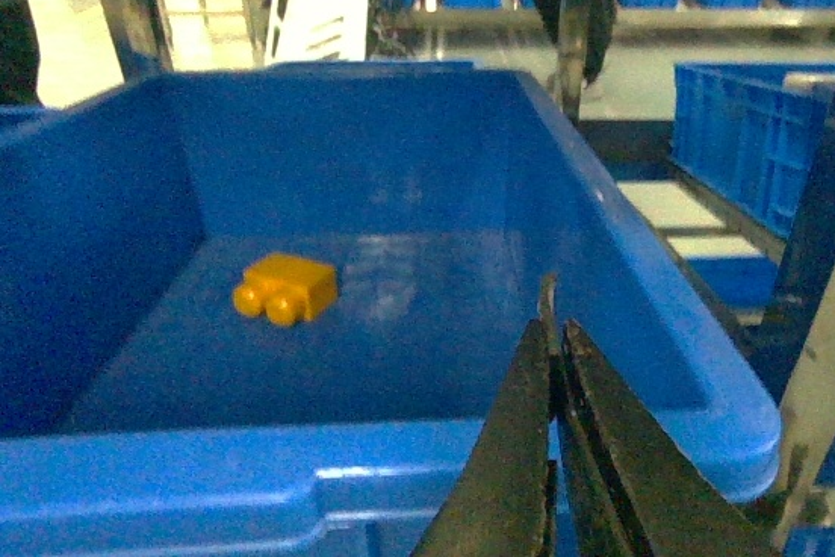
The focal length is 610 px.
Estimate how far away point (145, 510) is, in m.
0.129
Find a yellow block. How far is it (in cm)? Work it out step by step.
Position in the image: (285, 286)
Edge pixels: (244, 277), (331, 303)
Apparent size = sqrt((331 - 244)^2 + (303 - 277)^2) = 91 px
True size ≈ 7.2 cm
Distance from the camera = focal length * true size / apparent size = 610 * 7.2 / 91 = 48.3 cm
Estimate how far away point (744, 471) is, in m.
0.145
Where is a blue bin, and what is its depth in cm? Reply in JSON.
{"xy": [377, 466], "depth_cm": 13.4}
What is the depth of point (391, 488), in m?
0.135
